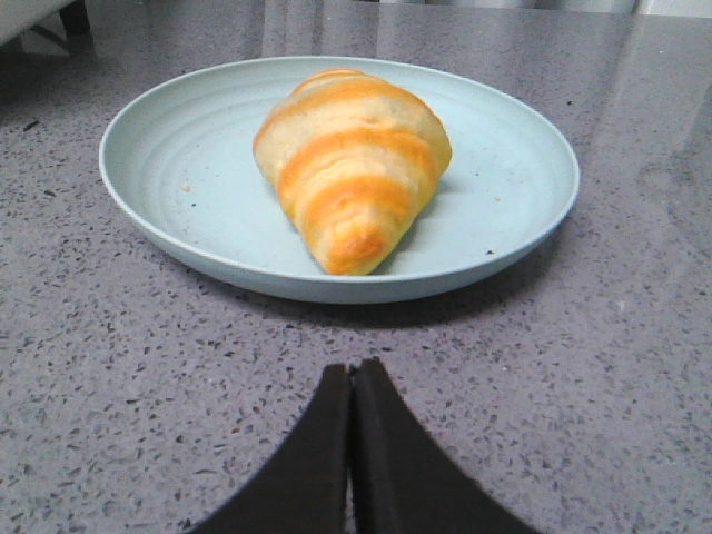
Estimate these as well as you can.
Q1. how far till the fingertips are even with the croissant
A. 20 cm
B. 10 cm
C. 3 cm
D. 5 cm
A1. B. 10 cm

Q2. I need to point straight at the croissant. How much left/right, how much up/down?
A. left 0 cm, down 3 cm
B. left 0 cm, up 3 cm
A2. B. left 0 cm, up 3 cm

